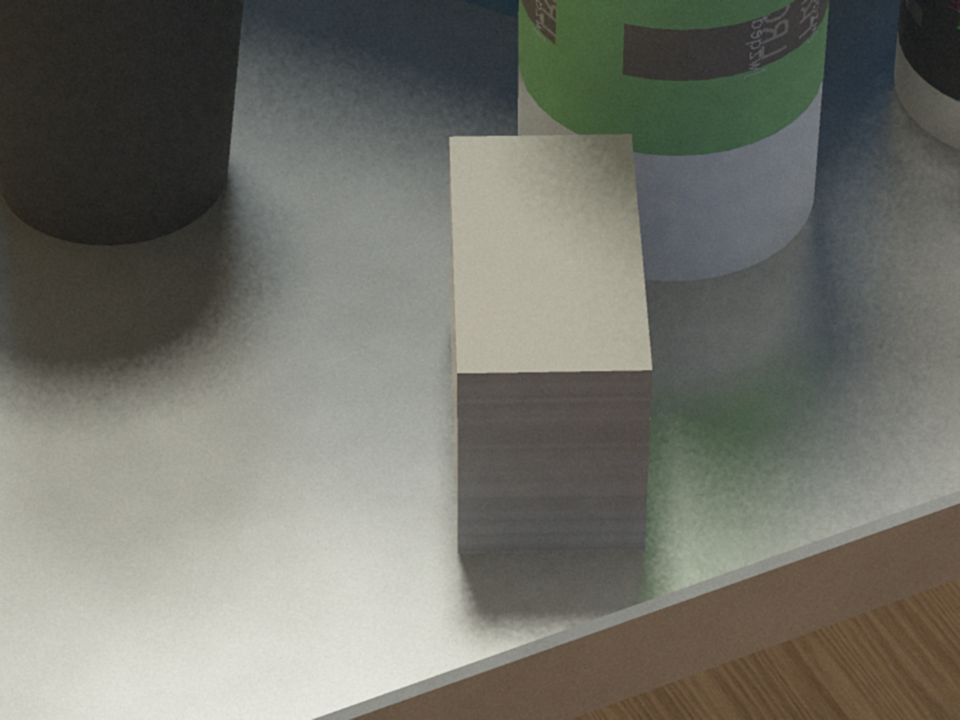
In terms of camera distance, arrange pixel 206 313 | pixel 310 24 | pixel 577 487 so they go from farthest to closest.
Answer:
pixel 310 24 → pixel 206 313 → pixel 577 487

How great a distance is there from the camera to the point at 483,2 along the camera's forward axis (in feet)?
3.500

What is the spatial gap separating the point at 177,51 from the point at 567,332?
0.438 ft

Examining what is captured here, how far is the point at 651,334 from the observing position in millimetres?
969

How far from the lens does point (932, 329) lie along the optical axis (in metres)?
0.970

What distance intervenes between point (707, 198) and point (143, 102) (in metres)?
0.139

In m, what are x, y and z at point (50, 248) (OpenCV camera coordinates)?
(-0.108, -0.028, 0.993)

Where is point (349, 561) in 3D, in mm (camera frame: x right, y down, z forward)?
(-30, 46, 910)

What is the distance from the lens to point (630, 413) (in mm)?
884

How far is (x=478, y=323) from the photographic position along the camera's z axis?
34.90 inches

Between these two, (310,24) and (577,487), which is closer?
(577,487)

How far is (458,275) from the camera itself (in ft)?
2.949

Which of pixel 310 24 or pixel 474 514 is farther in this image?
pixel 310 24

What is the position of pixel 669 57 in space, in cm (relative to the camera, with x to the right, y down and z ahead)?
(4.5, -7.2, 93.7)

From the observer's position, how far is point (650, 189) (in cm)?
96.5

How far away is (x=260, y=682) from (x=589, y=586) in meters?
0.080

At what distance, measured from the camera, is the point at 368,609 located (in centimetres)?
89.8

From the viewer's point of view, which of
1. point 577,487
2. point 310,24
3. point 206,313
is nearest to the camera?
point 577,487

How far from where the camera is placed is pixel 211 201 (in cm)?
100.3

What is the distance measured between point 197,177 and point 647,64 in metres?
0.124

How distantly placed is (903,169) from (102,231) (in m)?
0.206

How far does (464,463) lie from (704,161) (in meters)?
0.113

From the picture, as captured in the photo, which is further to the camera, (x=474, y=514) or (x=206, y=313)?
(x=206, y=313)
